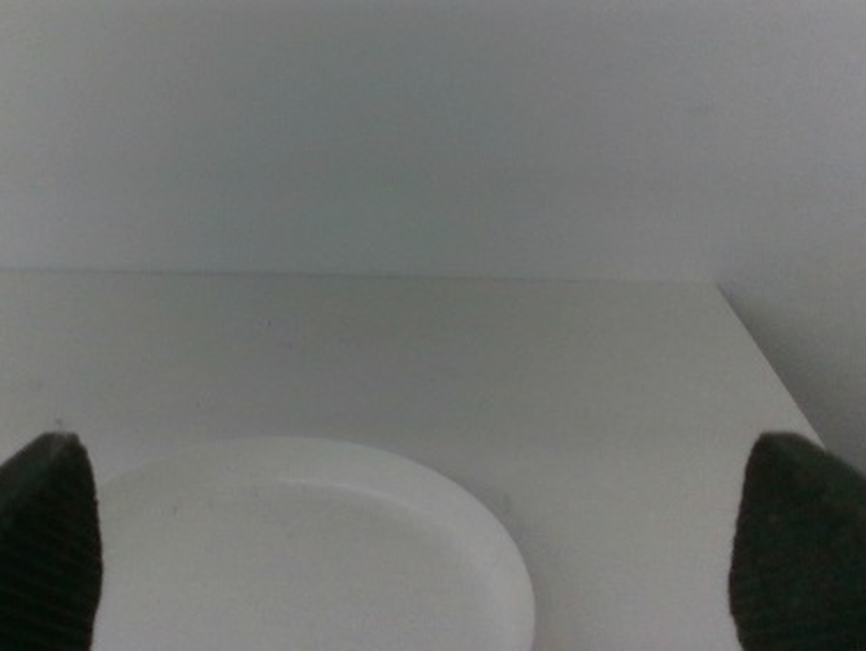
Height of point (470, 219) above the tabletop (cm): 4
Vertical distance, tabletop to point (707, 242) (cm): 3
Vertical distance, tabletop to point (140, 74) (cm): 13
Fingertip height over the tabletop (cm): 20
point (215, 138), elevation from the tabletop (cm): 9
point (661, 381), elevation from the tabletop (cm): 0
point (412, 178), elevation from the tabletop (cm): 7
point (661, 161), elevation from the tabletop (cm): 8
